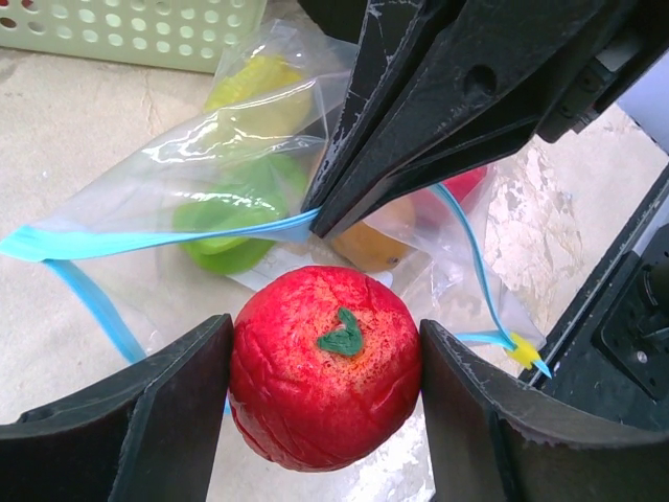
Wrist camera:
How far is the point at <480, 464> from me, looking through this camera, in meters? approximately 0.080 metres
From where this photo was taken, how far away is the point at <309, 164>, in meters? approximately 0.189 metres
Which of the point at <659, 118> and the point at <225, 44> is at the front, depth-wise? the point at <225, 44>
Does the point at <271, 162> or the point at <294, 400> sit farther from the camera? the point at <271, 162>
What distance is there between the point at <225, 44> and the point at <480, 464>, in meters? approximately 0.328 metres
0.4 metres — is the point at <133, 225> closer than that to the camera? True or false? true
distance the point at <309, 164> and the point at <294, 400>
Answer in meters. approximately 0.103 metres
